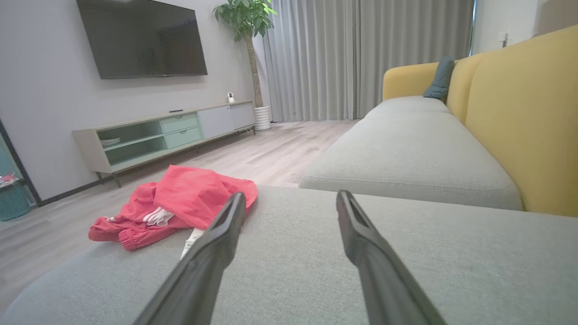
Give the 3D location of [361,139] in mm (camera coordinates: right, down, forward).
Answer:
(287, -89, 899)

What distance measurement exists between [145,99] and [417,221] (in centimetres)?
272.8

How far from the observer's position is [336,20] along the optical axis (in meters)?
3.473

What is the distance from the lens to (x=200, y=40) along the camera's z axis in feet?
9.640

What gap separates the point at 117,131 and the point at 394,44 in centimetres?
350.4

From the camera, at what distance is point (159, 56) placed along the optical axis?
2.371 m

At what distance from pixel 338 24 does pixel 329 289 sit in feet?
13.003

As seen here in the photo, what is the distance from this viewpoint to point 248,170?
1.863 meters

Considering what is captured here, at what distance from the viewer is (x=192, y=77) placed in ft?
9.336

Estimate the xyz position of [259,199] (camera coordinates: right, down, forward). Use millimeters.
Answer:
(-63, 78, 476)

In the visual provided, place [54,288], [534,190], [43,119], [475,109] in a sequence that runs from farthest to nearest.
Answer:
[43,119] → [475,109] → [534,190] → [54,288]

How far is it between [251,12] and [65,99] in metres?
2.462

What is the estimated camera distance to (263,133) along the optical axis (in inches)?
136.94

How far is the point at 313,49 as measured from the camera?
147.45 inches

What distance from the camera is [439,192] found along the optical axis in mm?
527

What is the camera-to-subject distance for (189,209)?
0.368m

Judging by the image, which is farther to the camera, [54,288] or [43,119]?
[43,119]

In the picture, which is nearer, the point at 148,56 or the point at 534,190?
the point at 534,190

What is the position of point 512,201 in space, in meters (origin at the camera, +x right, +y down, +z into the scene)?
(0.499, 0.087, 0.482)

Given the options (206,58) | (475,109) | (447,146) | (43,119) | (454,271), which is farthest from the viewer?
(206,58)

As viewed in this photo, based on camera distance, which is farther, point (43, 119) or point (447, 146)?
point (43, 119)

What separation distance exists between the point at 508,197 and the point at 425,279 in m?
0.434

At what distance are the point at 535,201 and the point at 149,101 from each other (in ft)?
9.417
